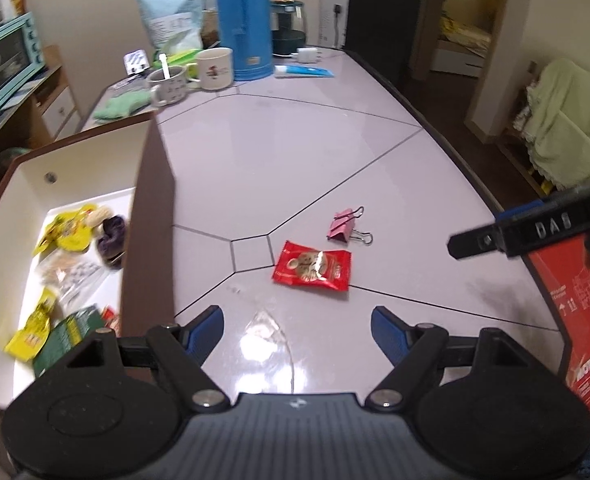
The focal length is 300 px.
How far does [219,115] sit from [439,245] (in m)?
0.447

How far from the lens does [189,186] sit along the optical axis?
0.411 meters

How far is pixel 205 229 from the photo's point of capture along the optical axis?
1.195 ft

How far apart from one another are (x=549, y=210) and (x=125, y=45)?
144.8 cm

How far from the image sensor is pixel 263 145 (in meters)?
0.472

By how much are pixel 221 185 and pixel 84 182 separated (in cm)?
21.6

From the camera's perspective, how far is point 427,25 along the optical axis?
84.93 inches

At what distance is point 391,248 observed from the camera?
35.3 cm

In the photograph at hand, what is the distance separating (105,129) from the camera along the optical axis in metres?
0.319

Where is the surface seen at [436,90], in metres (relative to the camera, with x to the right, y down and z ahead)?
(1.321, -1.390, 2.363)

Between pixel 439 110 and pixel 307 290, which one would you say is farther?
pixel 439 110

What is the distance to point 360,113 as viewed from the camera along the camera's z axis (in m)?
0.545

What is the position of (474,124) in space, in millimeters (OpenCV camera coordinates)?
(1370, -880, 1906)

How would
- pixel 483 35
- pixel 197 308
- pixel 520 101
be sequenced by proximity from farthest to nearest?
pixel 483 35 → pixel 520 101 → pixel 197 308

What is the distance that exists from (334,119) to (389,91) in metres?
0.225

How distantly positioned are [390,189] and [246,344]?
0.288m

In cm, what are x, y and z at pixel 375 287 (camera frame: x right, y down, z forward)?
(8.8, 5.1, 32.0)

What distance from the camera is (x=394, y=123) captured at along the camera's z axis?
530mm

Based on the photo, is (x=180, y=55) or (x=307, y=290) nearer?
(x=307, y=290)

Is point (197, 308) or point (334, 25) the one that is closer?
point (197, 308)

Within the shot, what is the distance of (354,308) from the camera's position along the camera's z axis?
12.02 inches

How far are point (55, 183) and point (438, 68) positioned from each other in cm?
349.8

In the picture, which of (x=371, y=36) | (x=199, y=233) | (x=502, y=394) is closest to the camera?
(x=502, y=394)
